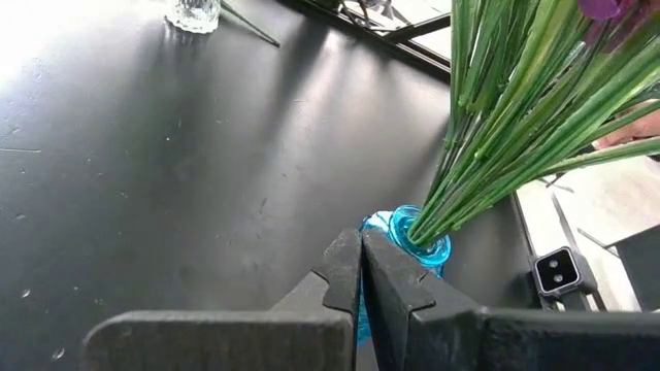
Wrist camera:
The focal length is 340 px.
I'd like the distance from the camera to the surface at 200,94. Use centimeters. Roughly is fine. 37 centimeters
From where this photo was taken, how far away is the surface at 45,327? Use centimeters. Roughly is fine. 19 centimeters
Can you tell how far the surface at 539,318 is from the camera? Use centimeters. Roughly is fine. 3 centimeters
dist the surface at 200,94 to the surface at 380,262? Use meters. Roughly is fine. 0.35 meters
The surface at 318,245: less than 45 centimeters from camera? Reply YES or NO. YES
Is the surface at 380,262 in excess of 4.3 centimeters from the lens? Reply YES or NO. YES
